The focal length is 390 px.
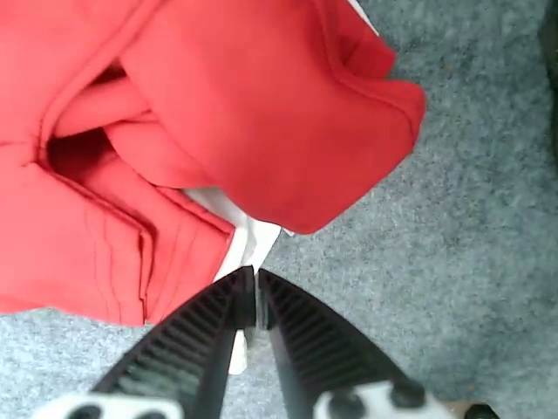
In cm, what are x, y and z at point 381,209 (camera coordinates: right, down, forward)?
(5.2, -0.1, 19.9)

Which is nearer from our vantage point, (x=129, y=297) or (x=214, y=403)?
(x=214, y=403)

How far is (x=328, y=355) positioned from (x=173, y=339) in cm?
3.7

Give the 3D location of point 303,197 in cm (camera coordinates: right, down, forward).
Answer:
(0.8, -0.4, 11.7)

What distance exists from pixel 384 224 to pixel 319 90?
4.47 inches

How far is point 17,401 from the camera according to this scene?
0.246 metres

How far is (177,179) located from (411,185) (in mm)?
121

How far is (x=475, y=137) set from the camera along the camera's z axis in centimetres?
18.6

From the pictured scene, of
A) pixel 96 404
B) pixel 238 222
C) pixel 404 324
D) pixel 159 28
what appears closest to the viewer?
pixel 96 404

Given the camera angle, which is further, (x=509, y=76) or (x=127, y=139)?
(x=509, y=76)

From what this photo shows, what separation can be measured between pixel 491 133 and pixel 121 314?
197 mm

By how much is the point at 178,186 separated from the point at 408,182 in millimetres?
118

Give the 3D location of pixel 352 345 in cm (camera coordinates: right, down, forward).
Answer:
(1.7, 3.1, 9.2)

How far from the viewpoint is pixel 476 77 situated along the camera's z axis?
0.176m

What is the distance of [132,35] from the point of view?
3.98 inches

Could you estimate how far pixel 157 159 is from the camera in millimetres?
119

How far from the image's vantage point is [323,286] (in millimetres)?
213

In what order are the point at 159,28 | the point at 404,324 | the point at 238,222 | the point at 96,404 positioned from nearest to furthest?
the point at 96,404, the point at 159,28, the point at 238,222, the point at 404,324

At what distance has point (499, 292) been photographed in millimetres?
213

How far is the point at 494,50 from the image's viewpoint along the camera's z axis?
0.172m

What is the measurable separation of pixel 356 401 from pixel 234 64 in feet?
0.268

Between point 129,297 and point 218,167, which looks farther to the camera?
point 129,297

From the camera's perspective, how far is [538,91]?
0.178 metres
